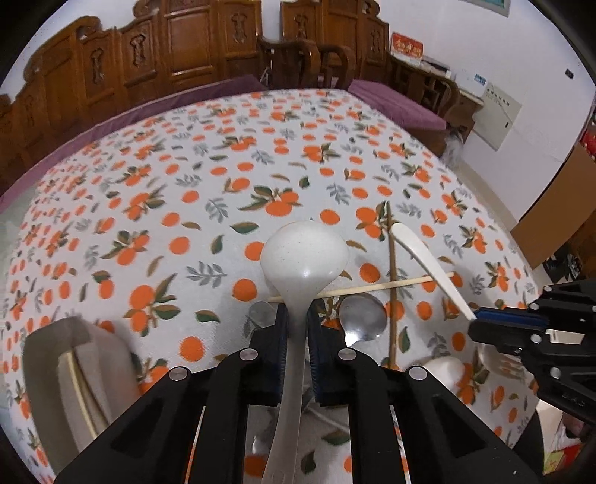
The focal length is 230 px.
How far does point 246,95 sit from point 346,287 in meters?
0.50

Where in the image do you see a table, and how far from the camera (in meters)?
[157,194], 0.241 meters

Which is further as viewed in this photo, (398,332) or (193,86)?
(193,86)

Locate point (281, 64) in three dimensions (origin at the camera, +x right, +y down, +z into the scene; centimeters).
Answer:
(-6.0, -69.8, 63.4)

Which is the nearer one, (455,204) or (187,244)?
(187,244)

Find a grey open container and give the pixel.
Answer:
[48,357]

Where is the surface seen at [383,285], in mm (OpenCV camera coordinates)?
(80, 29, 200)

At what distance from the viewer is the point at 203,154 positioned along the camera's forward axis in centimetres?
29.0

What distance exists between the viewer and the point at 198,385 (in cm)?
6.4

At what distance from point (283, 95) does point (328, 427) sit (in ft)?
1.96

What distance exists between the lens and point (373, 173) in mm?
298

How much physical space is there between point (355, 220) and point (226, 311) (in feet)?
0.53

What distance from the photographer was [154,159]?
281 millimetres

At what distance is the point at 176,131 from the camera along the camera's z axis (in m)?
0.33

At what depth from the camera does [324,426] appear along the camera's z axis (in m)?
0.13

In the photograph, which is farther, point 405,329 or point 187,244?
point 187,244

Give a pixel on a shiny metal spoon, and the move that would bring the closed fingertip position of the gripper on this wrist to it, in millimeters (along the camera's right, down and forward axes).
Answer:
(363, 316), offset (55, 18, 50)

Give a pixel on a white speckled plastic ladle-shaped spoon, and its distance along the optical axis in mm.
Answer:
(304, 252), 124 mm

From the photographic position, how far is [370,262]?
0.22m

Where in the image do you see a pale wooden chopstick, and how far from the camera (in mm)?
(391, 285), 200 mm

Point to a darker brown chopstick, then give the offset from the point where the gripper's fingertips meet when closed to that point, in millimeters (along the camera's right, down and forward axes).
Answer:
(392,262), offset (97, -26, 88)

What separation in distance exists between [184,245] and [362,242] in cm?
17.9

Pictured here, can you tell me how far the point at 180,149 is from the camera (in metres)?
0.29
